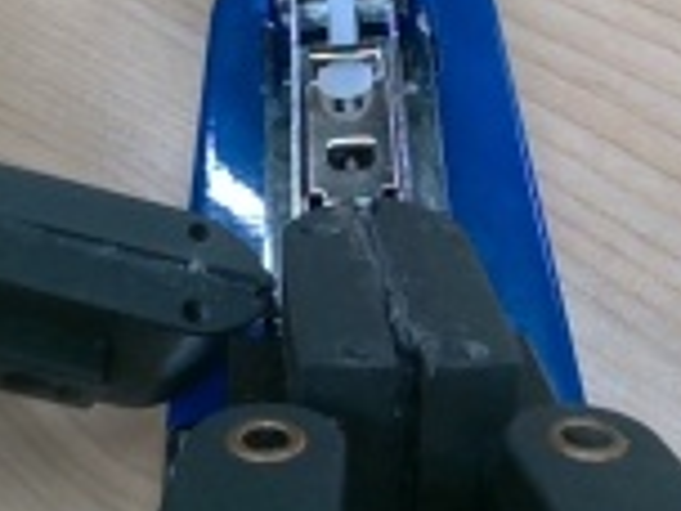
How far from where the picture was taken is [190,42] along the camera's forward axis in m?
0.177

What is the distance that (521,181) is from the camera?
0.479 feet

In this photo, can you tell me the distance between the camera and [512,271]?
0.454 feet

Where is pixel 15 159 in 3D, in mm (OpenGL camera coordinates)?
(-58, 17, -169)

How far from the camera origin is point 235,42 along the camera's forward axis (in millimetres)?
162

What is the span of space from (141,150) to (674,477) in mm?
119

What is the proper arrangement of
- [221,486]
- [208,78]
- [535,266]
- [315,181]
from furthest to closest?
[208,78] > [535,266] > [315,181] > [221,486]

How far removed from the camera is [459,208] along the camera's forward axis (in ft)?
0.474

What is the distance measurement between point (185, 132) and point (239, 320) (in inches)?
2.48

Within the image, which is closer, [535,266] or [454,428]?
[454,428]

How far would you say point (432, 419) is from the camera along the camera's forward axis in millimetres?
75

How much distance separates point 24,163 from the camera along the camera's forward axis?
168mm

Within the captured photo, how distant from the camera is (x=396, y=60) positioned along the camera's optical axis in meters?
0.125

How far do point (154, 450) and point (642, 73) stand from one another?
3.96 inches

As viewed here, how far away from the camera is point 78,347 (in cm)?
11.4

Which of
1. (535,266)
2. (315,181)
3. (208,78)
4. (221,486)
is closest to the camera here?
(221,486)

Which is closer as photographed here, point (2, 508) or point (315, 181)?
point (315, 181)

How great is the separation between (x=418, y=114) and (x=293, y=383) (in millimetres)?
65

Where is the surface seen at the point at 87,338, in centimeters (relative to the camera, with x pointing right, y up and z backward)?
(-3.0, -1.0, -11.3)

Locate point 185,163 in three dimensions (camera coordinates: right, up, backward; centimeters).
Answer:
(-2.7, 1.6, -16.5)

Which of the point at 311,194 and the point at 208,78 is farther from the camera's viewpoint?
the point at 208,78

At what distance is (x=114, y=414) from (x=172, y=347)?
0.123 ft

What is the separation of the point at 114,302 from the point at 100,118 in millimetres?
72
